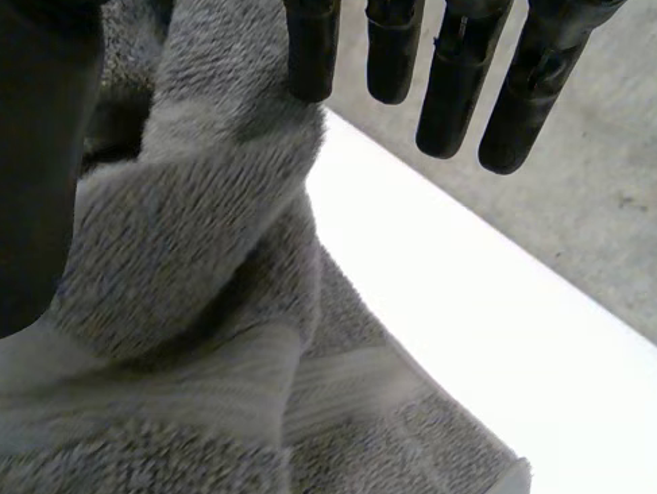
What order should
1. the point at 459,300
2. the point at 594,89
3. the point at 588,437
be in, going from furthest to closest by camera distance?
the point at 594,89 → the point at 459,300 → the point at 588,437

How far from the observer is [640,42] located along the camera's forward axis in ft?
1.838

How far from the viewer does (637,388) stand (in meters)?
0.491

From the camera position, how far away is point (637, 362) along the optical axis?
53.6 centimetres

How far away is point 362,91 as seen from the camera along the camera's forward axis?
68.0cm

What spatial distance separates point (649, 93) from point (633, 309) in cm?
23.5

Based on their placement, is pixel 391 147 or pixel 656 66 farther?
pixel 391 147

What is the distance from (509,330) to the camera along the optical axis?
47.3cm

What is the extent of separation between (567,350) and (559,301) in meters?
0.087

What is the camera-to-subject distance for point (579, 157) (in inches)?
23.82

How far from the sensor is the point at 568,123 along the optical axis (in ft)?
1.974

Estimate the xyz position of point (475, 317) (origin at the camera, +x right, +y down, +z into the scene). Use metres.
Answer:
(0.127, 0.062, 0.468)

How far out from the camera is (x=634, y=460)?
40.7cm

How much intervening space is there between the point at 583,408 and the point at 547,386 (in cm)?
3.2

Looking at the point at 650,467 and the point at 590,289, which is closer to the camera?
the point at 650,467

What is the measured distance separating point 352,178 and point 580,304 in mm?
282

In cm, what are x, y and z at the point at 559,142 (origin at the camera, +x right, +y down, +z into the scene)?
(25.5, -11.6, 60.9)
